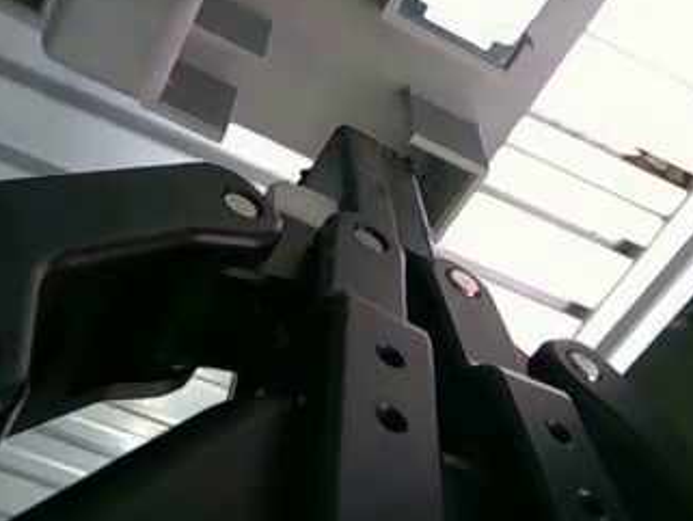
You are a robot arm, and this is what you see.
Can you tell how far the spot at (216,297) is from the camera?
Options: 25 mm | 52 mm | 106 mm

106 mm

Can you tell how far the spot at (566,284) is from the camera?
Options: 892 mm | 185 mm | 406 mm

406 mm

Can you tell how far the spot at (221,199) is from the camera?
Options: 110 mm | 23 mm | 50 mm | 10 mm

110 mm

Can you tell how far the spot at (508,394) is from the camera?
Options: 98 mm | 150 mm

98 mm

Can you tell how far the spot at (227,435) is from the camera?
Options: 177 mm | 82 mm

82 mm

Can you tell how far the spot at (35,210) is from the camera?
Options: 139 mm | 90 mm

90 mm

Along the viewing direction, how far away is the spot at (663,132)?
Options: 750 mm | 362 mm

362 mm

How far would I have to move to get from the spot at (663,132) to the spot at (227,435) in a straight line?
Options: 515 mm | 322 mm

322 mm

